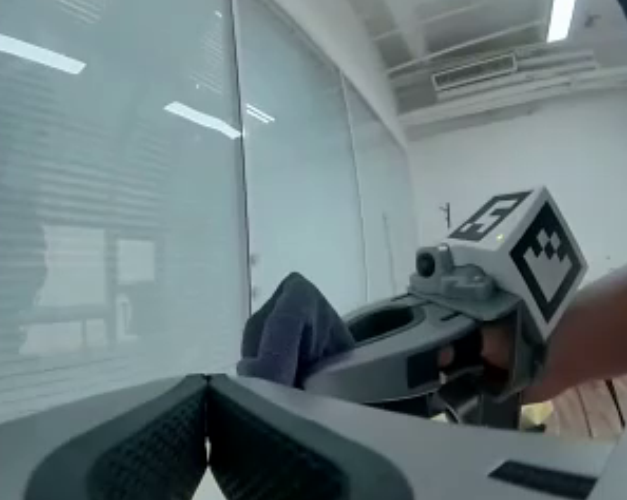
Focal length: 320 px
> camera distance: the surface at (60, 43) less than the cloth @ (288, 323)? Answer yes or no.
no
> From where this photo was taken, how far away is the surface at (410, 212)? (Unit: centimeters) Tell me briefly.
The range from the camera to the surface at (410, 212) is 314.5 centimeters.
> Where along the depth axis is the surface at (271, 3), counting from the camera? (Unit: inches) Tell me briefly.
From where the picture was taken, the surface at (271, 3) is about 46.4 inches away.
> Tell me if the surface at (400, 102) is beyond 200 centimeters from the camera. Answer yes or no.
yes
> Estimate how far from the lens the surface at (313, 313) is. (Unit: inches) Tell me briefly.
The surface at (313, 313) appears at a camera distance of 7.1 inches.
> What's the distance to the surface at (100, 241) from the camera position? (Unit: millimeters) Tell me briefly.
The surface at (100, 241) is at a depth of 487 millimeters.
